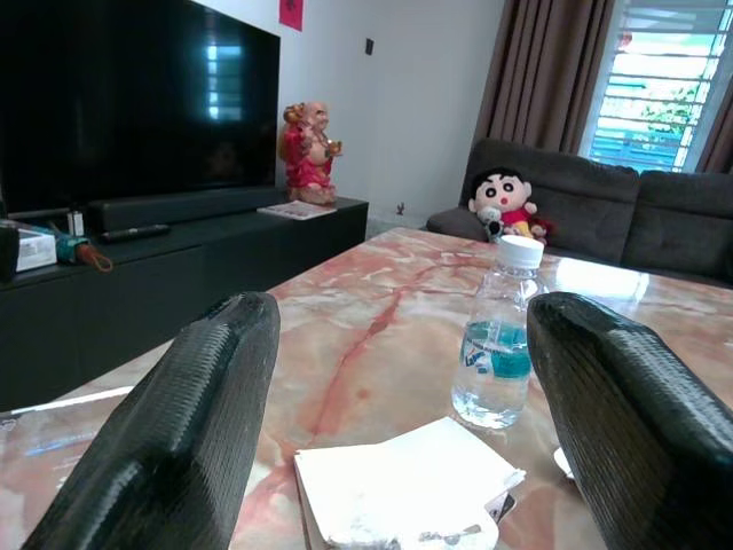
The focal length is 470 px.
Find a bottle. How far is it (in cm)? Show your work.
Position in the image: (493, 375)
Edge pixels: (482, 426), (520, 238)
Size in the image = √((520 - 482)² + (426 - 238)²) = 192 px
True size ≈ 13.5 cm
Distance from the camera = focal length × true size / size in the image = 470 × 13.5 / 192 = 33.0 cm
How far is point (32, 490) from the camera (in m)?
0.228
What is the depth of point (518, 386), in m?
0.316
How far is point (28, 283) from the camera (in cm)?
86.7
